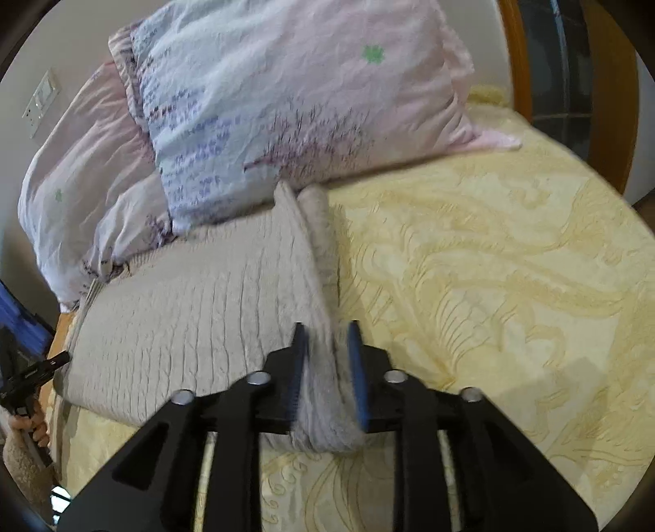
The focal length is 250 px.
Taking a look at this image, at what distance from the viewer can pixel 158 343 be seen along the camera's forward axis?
0.530 feet

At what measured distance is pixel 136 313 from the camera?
19.6cm

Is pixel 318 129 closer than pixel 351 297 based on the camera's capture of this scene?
No

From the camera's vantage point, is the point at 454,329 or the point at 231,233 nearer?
the point at 454,329

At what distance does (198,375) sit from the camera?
13.5cm

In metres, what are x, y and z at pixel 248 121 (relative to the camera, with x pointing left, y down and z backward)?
(0.078, -0.143, -0.211)

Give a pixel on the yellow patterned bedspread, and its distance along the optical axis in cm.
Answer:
(491,287), 13.5 cm

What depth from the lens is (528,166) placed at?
0.194 meters

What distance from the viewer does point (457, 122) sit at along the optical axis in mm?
231

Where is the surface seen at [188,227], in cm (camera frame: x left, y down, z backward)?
(17.9, -5.0, -28.8)

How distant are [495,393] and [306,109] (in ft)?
0.853

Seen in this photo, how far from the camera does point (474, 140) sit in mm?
241

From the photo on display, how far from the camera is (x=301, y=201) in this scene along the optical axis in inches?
8.69

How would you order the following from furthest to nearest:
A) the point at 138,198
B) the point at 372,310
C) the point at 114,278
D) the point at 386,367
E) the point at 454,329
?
the point at 114,278
the point at 138,198
the point at 372,310
the point at 454,329
the point at 386,367

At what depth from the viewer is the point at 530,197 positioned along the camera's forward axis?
168 millimetres

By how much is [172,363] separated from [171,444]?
4.97 inches

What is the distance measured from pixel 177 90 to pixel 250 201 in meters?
0.173

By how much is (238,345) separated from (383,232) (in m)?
0.137
